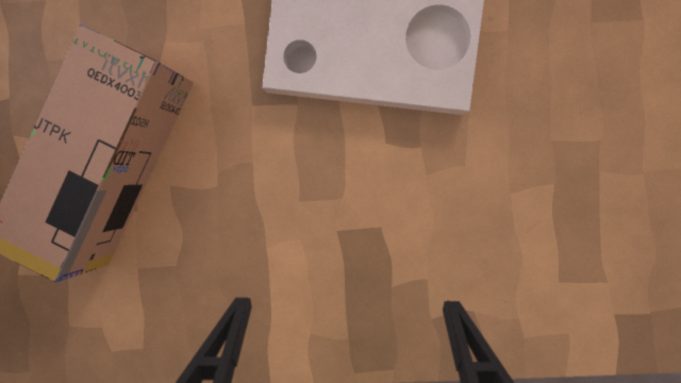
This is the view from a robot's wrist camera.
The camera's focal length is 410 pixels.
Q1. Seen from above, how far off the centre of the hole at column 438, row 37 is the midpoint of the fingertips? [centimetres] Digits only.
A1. 16.7

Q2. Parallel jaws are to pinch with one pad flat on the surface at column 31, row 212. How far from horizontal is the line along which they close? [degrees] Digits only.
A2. 90

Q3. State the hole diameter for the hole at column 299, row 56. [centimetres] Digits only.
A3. 2.7

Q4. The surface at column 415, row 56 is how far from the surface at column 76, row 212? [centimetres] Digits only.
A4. 28.6

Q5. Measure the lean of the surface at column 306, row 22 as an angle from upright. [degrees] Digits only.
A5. 90

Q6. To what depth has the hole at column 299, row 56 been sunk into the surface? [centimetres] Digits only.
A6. 1.8

